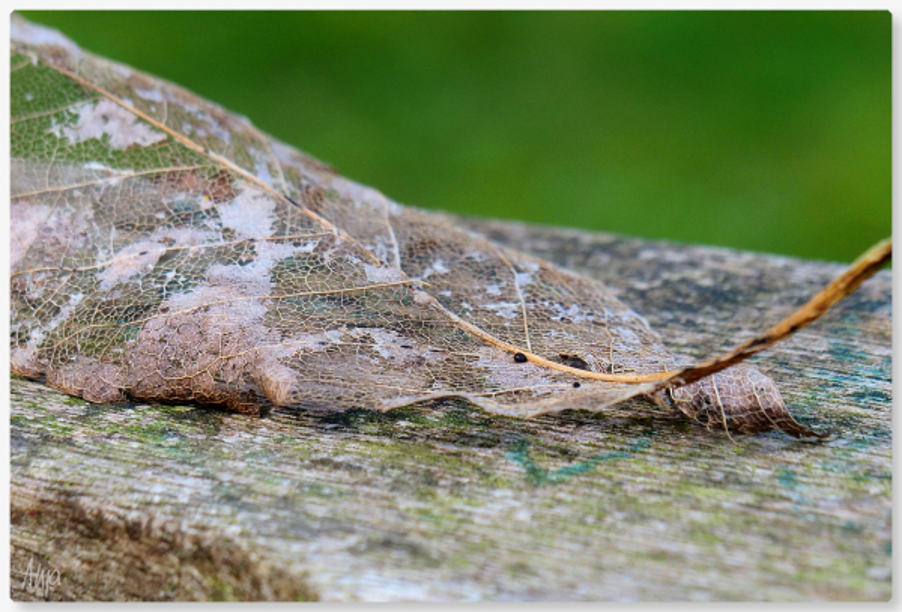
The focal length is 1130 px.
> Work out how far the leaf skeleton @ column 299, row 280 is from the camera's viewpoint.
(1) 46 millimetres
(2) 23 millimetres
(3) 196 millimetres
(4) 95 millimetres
(4) 95 millimetres
